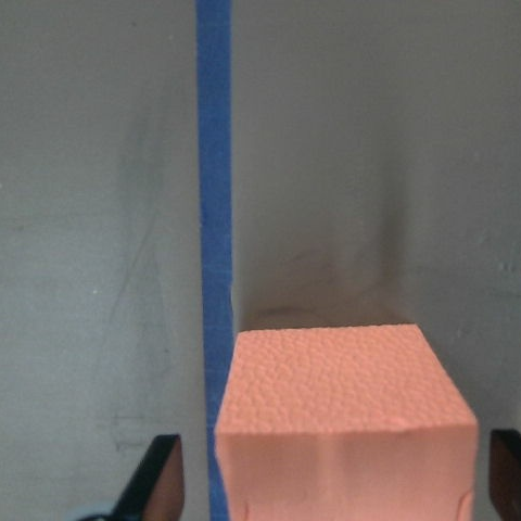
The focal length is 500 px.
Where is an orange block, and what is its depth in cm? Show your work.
Location: (344, 423)
Edges: (217, 422), (475, 422)
Size in the image = 475 - 217 = 258 px
Real size ~ 5.9 cm
Distance = focal length * real size / size in the image = 500 * 5.9 / 258 = 11.4 cm
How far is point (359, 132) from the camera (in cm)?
15.3
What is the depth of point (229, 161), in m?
0.155
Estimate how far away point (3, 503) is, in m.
0.186
